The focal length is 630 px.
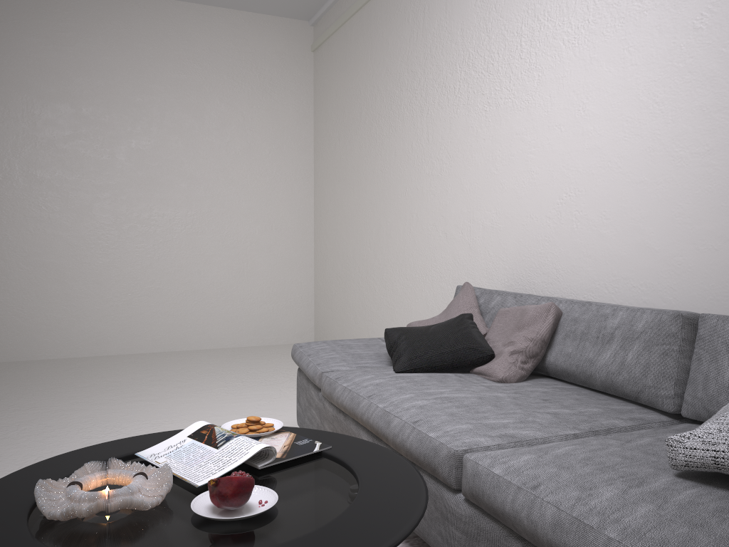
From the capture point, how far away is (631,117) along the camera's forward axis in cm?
258

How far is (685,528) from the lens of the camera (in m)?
1.12

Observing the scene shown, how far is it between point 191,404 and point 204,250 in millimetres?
2385

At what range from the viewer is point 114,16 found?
18.2 feet

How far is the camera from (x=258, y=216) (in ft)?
20.1

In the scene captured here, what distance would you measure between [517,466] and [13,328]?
516 cm

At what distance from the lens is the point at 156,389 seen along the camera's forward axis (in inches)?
169

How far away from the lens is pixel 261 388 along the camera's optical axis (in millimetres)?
4308

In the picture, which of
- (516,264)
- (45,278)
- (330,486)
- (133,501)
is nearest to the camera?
(133,501)

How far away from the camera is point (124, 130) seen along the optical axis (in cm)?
561

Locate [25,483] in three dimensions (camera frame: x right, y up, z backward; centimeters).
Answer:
(-78, -45, -135)

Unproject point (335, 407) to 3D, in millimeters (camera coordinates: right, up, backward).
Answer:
(-212, -524, -2473)

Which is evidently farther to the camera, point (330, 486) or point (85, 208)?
point (85, 208)

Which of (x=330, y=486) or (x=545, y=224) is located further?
(x=545, y=224)

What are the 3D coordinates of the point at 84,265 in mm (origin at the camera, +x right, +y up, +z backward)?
(-2671, 78, -5516)

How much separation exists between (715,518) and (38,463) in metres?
1.45

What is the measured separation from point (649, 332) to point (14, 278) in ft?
16.9

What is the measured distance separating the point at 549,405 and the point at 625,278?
855mm

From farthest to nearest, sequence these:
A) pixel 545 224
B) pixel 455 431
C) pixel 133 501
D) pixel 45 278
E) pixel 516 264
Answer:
pixel 45 278
pixel 516 264
pixel 545 224
pixel 455 431
pixel 133 501

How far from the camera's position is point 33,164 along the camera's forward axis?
5.33 m

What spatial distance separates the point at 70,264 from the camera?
5.47 meters

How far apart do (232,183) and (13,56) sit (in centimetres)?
203

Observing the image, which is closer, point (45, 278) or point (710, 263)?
point (710, 263)
